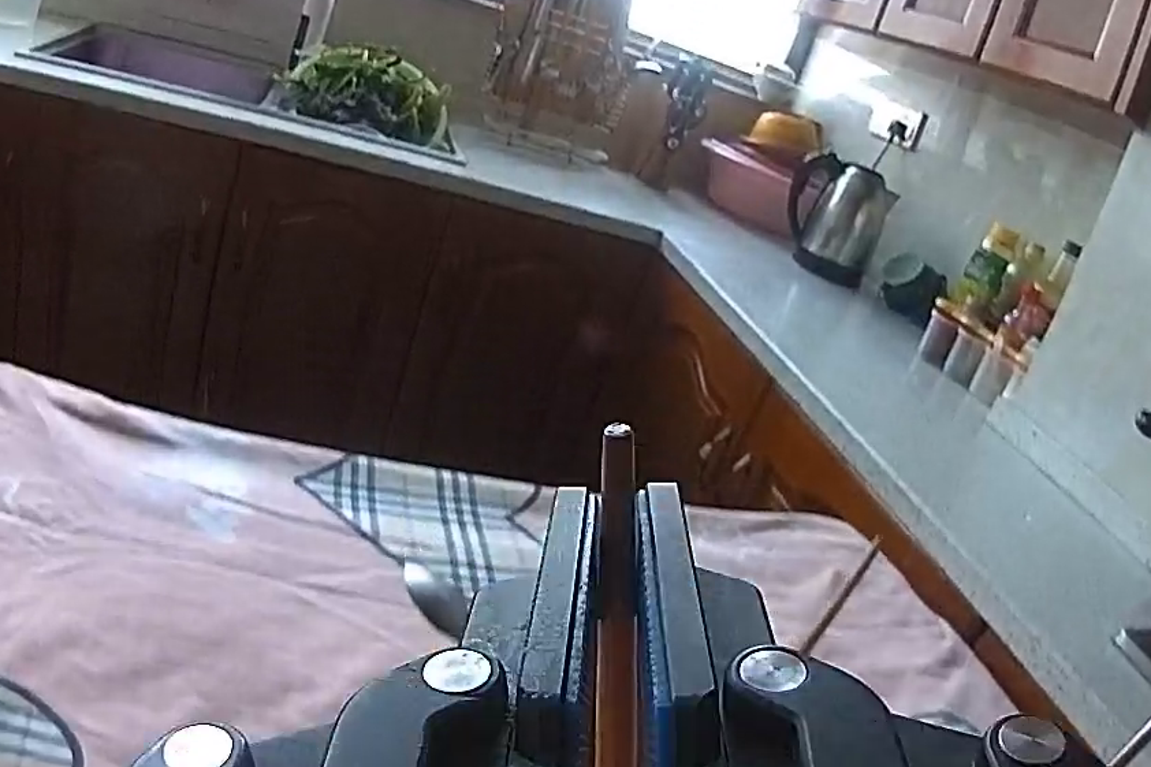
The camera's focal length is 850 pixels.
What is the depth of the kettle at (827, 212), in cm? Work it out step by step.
Real span ~ 19.2 cm
Opposite edges: (789, 195), (879, 236)
Span in the image = sqrt((879 - 789)**2 + (236 - 195)**2) = 99 px
Depth = focal length * real span / span in the image = 850 * 19.2 / 99 = 164.8 cm
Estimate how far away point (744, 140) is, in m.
1.870
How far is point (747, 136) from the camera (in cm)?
191.1
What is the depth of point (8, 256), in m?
1.133
